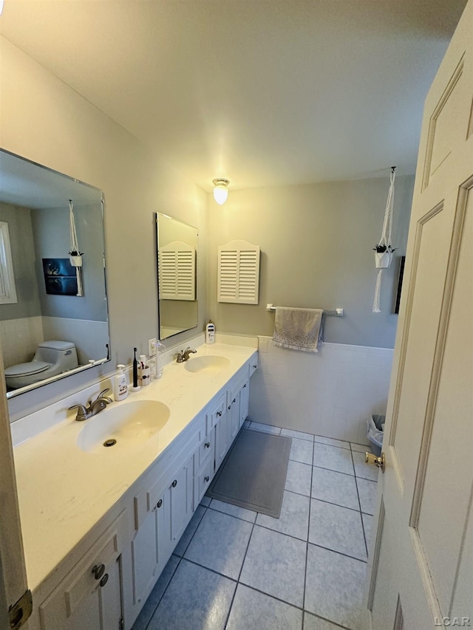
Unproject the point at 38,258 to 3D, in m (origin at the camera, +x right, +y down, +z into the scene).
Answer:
(-0.86, -0.25, 1.06)

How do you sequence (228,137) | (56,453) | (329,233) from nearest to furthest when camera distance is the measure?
(56,453) → (228,137) → (329,233)

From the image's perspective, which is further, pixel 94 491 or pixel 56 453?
pixel 56 453

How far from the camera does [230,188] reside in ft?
7.57

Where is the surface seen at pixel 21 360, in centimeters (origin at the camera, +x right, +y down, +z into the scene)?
(-90, 19, 102)

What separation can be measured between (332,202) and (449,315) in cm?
190

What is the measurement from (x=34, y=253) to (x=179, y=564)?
1.72 metres

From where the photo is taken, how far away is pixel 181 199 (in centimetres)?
200

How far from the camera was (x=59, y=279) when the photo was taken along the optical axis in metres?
1.16

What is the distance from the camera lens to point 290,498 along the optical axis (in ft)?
5.71

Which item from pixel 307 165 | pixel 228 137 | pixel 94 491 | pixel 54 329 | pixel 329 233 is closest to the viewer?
pixel 94 491

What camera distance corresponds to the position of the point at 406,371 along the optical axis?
77cm

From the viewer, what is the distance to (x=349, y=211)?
208cm

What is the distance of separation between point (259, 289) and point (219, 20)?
177 centimetres

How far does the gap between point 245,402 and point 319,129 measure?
84.5 inches

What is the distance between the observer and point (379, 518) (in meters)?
0.94

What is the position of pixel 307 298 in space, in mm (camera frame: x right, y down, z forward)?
(655, -158, 2273)

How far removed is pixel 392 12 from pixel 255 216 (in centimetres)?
156

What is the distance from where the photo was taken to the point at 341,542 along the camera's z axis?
1.45 m

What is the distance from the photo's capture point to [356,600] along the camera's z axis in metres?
1.18

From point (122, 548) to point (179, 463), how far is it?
360 millimetres

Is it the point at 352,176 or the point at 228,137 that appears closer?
the point at 228,137

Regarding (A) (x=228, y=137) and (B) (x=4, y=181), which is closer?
(B) (x=4, y=181)
